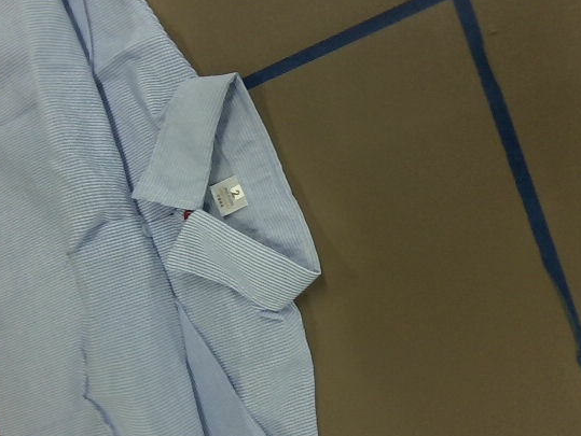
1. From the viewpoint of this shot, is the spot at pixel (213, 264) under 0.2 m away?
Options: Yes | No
No
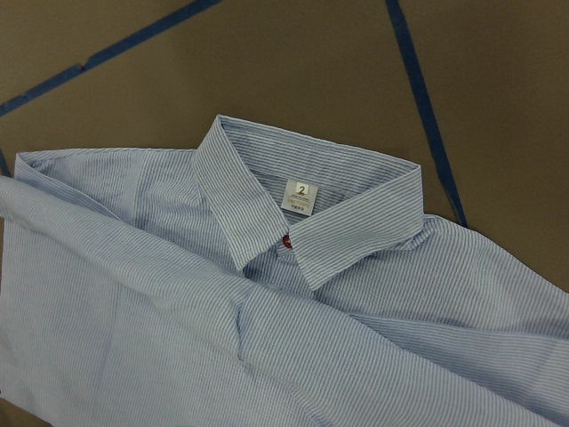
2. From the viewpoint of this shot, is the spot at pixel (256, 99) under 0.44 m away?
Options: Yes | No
Yes
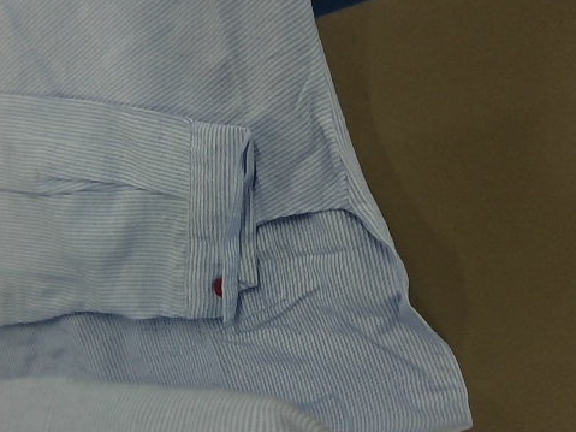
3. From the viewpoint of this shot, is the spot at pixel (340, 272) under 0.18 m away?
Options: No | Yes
No
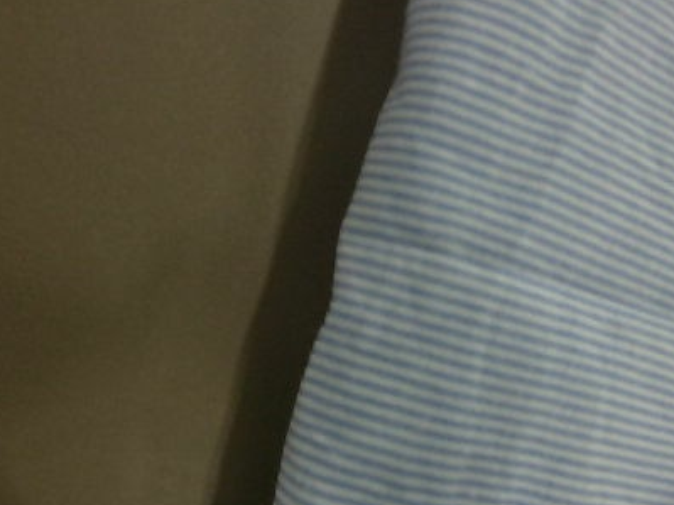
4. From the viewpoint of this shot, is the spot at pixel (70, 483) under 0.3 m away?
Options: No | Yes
Yes
